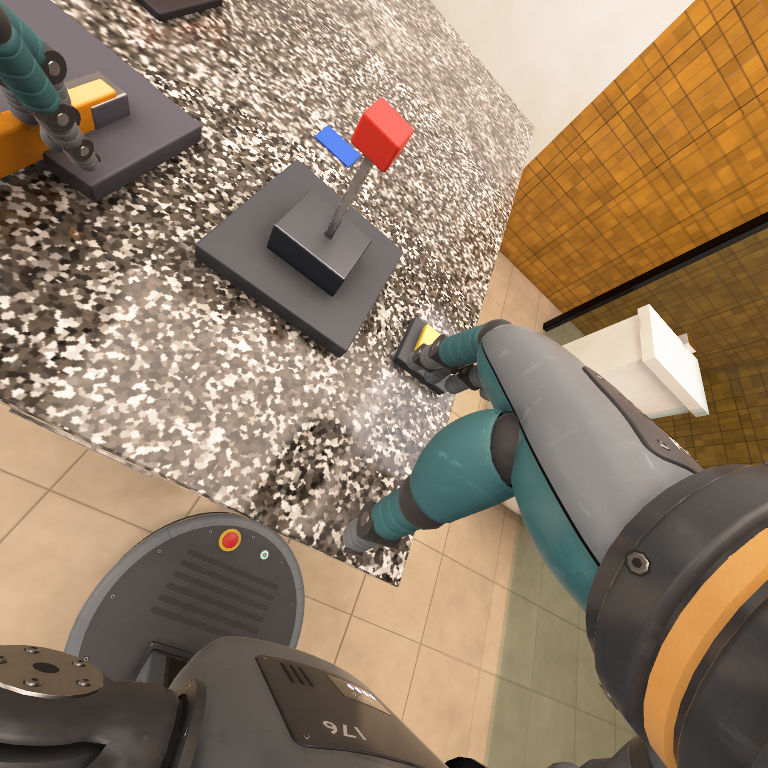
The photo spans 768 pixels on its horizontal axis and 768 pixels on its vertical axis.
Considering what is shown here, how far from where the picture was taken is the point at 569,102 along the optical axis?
154.5cm

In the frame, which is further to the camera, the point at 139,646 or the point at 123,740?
the point at 139,646

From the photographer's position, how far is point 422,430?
325 mm

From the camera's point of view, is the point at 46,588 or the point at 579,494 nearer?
the point at 579,494

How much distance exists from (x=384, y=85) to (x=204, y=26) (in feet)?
0.847

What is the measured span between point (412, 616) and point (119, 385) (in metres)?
1.273

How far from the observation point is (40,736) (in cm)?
12.1

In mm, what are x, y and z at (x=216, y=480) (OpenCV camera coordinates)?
(-116, 67, 219)

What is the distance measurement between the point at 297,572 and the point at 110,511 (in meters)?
0.506

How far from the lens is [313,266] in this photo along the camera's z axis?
0.273 meters

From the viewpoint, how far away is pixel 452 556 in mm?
1292

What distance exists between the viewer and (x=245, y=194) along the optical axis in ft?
0.989

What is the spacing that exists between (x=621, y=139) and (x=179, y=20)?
2060mm

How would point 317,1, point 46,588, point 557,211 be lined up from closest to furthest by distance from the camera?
1. point 317,1
2. point 46,588
3. point 557,211

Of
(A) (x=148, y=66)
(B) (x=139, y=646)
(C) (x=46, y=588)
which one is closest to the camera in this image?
(A) (x=148, y=66)

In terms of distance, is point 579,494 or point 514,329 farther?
point 514,329

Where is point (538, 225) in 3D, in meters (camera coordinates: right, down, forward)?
(0.989, -1.014, 2.028)

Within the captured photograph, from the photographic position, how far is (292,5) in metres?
0.431

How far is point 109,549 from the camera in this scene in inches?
31.13

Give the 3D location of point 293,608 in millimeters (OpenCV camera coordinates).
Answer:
(-218, 541, 764)

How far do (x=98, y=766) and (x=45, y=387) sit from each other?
186 millimetres

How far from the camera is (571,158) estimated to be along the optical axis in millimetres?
1708

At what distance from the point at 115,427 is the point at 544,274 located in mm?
2582
